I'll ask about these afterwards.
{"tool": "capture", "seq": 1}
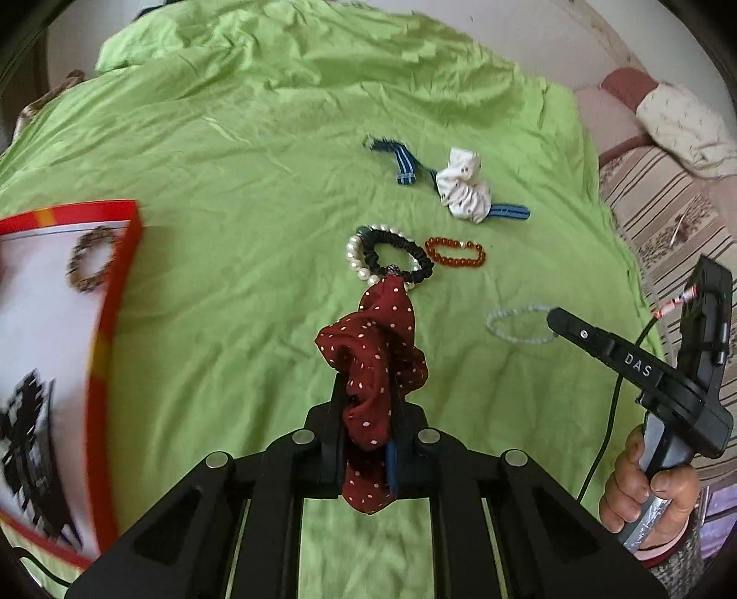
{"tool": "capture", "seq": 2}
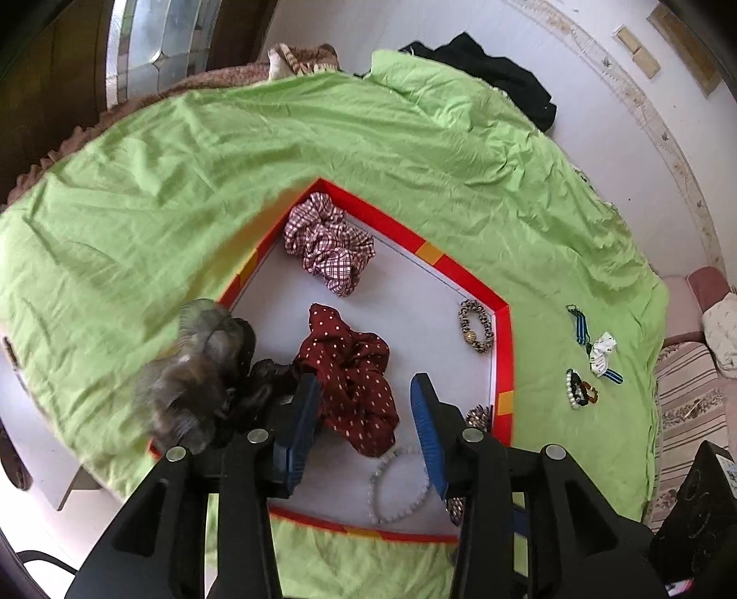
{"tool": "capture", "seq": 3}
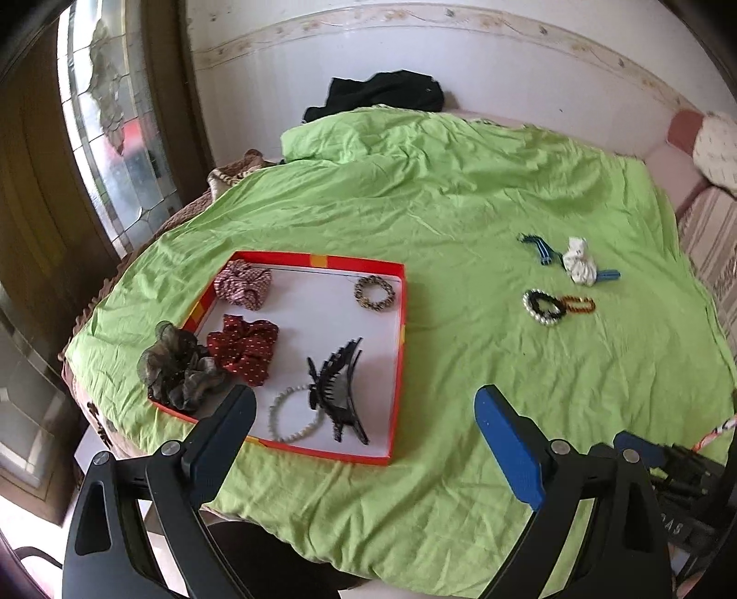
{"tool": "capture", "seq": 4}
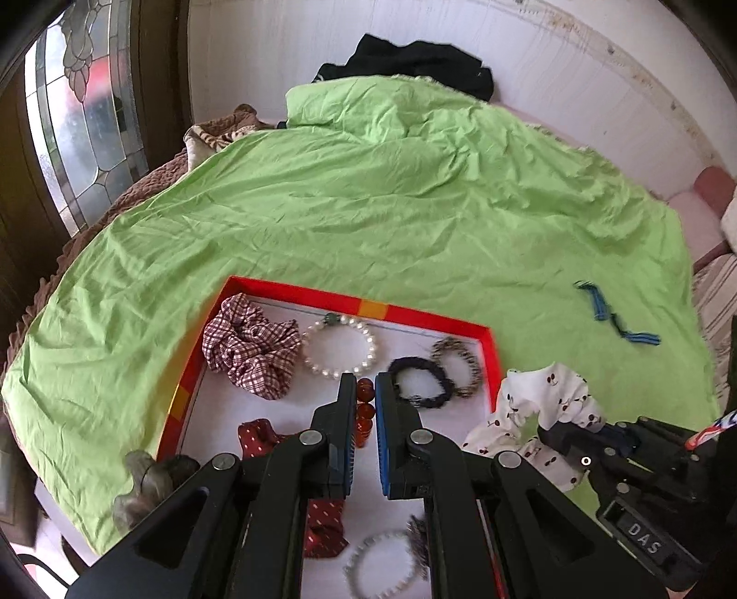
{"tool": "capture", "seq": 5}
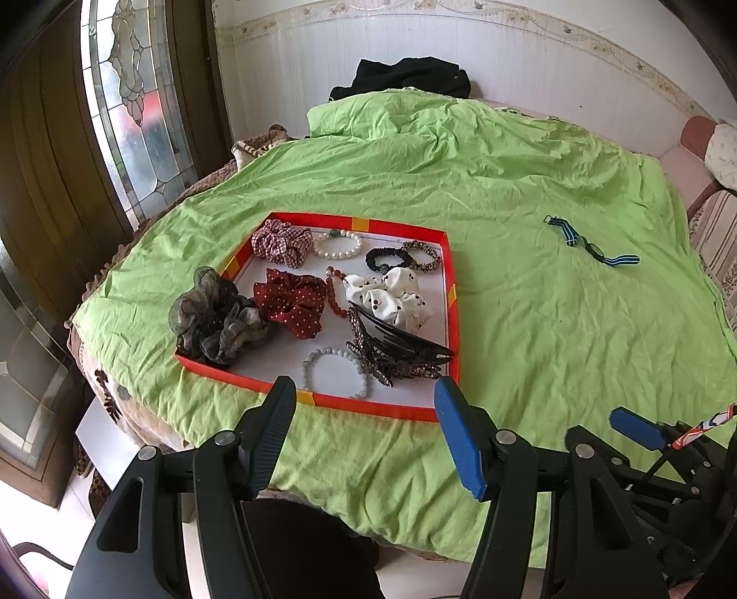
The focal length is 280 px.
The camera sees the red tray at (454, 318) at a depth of 275 millimetres.
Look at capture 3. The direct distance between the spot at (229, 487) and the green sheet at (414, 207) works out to 566 millimetres.
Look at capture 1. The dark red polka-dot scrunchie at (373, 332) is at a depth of 103 millimetres.
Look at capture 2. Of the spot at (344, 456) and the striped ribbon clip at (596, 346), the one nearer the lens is the spot at (344, 456).
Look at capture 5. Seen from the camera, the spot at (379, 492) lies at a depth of 186 millimetres.
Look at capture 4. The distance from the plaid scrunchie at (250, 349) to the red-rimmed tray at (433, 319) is 167 millimetres.
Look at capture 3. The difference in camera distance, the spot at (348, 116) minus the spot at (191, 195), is -356 millimetres.
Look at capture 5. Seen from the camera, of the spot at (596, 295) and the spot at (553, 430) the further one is the spot at (596, 295).
